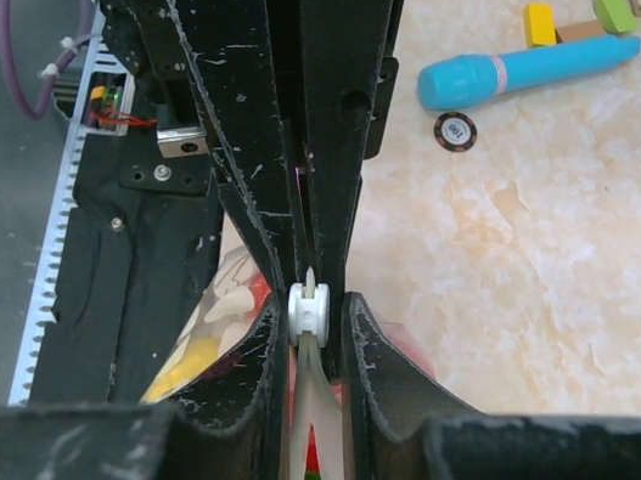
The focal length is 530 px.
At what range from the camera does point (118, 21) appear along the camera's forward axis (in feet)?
1.09

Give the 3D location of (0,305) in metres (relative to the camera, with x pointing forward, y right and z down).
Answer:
(0.390, -0.234, 0.048)

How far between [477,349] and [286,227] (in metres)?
0.32

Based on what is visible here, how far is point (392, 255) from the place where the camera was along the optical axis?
0.43 metres

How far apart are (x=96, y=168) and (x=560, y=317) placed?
39.8cm

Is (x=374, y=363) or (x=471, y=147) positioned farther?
(x=471, y=147)

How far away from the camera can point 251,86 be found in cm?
12.2

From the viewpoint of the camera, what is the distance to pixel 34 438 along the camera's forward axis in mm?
33

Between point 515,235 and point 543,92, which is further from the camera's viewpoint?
point 543,92

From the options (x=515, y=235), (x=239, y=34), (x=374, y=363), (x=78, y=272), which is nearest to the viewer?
(x=374, y=363)

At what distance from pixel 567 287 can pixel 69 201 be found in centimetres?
41.3

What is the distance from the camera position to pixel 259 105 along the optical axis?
4.89 inches

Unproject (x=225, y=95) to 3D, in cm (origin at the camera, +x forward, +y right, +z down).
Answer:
(12.2, -2.2, -3.4)

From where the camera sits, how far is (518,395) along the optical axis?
16.05 inches

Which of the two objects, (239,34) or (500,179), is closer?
(239,34)

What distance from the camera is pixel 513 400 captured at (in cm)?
40.6

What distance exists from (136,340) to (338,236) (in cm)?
29.9

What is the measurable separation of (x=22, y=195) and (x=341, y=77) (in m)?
0.38

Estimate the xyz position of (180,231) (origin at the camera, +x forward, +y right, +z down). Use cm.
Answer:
(42.2, -11.1, -0.7)

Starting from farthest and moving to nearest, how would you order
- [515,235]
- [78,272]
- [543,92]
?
[543,92] → [515,235] → [78,272]

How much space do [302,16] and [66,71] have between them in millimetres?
416

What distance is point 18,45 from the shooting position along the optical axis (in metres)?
0.46

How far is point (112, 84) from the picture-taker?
455 millimetres
